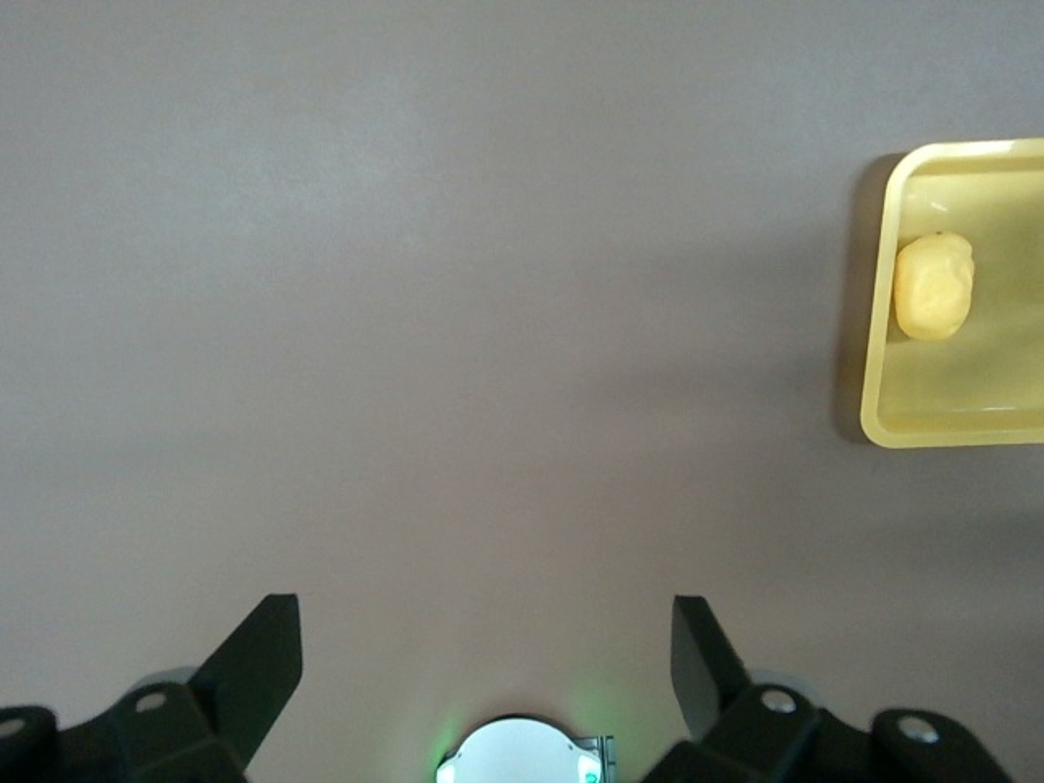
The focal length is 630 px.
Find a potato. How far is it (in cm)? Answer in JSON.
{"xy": [933, 265], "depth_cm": 51.1}
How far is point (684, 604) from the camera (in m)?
0.146
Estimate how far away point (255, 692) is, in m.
0.126
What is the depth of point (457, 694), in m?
0.684
